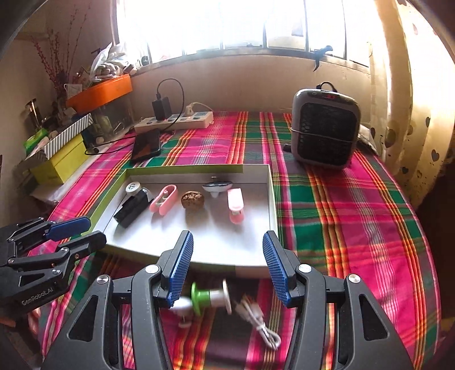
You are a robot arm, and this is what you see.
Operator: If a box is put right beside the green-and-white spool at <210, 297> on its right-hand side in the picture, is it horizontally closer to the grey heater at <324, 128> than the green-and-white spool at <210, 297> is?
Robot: yes
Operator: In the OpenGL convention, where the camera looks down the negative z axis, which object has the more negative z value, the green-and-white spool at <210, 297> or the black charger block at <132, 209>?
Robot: the black charger block
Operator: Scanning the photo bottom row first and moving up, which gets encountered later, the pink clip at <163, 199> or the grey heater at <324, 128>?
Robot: the grey heater
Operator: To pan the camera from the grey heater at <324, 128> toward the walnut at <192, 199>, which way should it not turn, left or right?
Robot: right
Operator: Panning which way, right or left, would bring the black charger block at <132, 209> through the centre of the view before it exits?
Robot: left
